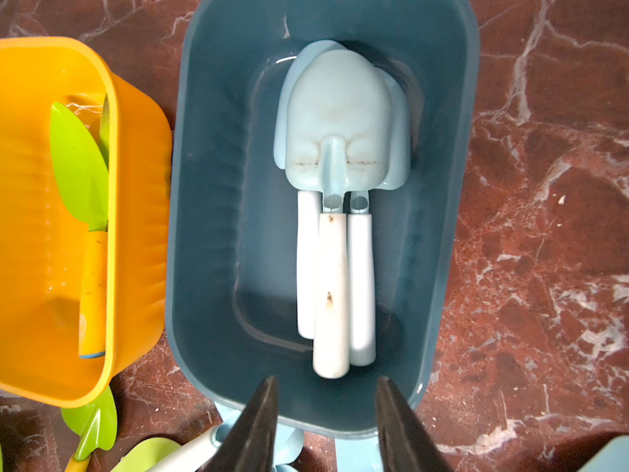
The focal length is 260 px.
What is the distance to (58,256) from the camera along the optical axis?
11.34 inches

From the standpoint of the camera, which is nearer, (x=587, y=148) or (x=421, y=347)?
(x=421, y=347)

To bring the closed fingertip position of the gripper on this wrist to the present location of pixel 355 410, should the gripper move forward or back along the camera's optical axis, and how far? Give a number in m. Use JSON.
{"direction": "forward", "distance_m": 0.070}

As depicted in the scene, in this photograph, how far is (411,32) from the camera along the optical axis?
0.16 metres

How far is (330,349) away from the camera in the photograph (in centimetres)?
17.5

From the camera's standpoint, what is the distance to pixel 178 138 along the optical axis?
0.17 metres

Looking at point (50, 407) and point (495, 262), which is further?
point (50, 407)

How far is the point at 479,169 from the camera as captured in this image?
0.610 feet

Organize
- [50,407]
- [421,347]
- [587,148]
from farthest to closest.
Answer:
[50,407], [587,148], [421,347]

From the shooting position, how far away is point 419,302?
6.32 inches

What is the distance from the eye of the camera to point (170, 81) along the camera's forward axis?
0.24 meters

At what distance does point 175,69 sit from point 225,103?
0.286 feet

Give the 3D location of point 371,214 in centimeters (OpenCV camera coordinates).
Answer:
(4.5, -1.6, 20.4)

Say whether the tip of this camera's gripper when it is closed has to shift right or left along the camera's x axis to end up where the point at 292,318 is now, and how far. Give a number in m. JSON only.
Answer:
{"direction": "left", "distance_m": 0.023}

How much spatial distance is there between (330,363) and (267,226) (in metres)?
0.11

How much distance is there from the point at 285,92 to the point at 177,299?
0.16 metres

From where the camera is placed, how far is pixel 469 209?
18.9cm

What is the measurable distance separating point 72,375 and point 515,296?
0.36m

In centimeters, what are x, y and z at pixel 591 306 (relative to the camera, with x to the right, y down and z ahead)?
(19.1, 4.5, 17.3)

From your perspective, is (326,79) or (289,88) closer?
(326,79)

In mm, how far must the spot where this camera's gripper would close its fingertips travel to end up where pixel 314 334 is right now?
88

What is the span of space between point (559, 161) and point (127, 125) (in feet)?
0.99

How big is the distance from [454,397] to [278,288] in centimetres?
16.0

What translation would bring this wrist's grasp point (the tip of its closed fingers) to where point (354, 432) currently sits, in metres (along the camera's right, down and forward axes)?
(0.018, 0.054, 0.056)

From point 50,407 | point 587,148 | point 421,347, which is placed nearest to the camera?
point 421,347

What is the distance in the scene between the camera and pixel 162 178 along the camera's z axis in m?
0.23

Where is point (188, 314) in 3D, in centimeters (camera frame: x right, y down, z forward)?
(-8.7, 5.1, 18.8)
